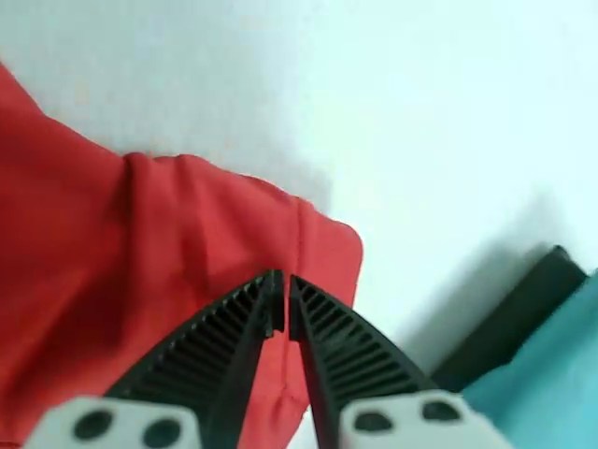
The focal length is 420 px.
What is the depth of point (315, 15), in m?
0.153
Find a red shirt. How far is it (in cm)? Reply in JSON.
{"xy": [93, 243], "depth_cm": 13.4}
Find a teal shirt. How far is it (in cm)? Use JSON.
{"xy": [551, 374], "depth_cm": 14.5}
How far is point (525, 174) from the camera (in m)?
0.179
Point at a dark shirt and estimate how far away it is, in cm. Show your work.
Pixel: (505, 327)
Edges: (448, 388), (572, 260)
Size in pixels = √((572 - 448)² + (388 - 260)²) = 178 px
Real size ≈ 7.4 cm
Depth = focal length × real size / size in pixels = 420 × 7.4 / 178 = 17.5 cm
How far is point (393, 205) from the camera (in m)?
0.170
